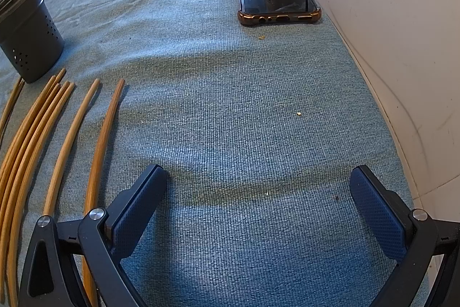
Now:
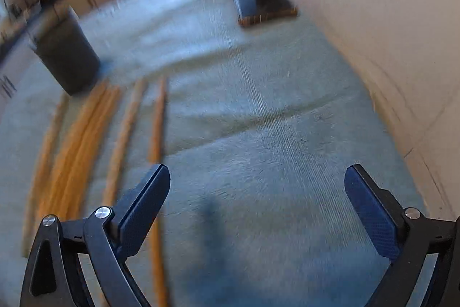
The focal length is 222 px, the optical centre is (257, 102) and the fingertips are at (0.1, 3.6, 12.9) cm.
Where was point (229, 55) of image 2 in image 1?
[217, 65]
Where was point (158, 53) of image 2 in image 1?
[127, 43]
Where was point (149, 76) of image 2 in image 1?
[105, 74]
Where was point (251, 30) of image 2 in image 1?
[254, 30]
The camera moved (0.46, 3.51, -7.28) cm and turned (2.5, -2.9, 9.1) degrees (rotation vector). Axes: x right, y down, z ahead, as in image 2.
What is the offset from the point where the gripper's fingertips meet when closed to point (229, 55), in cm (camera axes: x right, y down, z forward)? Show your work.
Match in image 1: (217, 65)
Lens distortion: small
Without the rotation = (217, 65) rotated by (-2.5, 2.9, -9.1) degrees = (224, 81)
Parallax in y = 81 − 55 = 26 px
Pixels from centre = 81 − 102 = -21 px
Depth = (focal length × move down − pixels from centre × move ahead) / parallax = (222 × 3.51 − (-21) × (-7.28)) / 26 = (779.22 − 152.88) / 26 = 626.34 / 26 = 24.1 cm
Right of the camera = (x − centre x) × depth / focal length = (229 − 257) × 24.1 / 222 = -3.0 cm
Down from the camera = (y − centre y) × depth / focal length = (55 − 102) × 24.1 / 222 = -5.1 cm
From the fingertips = (right, down, depth) − fingertips = (-3.0, -5.1, 24.1) − (0.1, 3.6, 12.9) = (-3.1, -8.7, 11.2) cm
If I closed now, would that point be between the fingertips? no
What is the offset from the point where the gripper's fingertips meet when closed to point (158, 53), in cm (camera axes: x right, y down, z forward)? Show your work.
Match in image 1: (127, 43)
Lens distortion: too large to triangulate
Estimated depth ≈ 26.4 cm
Right of the camera ≈ -12.9 cm
Down from the camera ≈ -6.4 cm
From the fingertips = (right, down, depth) − fingertips = (-12.9, -6.4, 26.4) − (0.1, 3.6, 12.9) = (-13.0, -10.0, 13.5) cm
If I closed now, would that point be between the fingertips? no
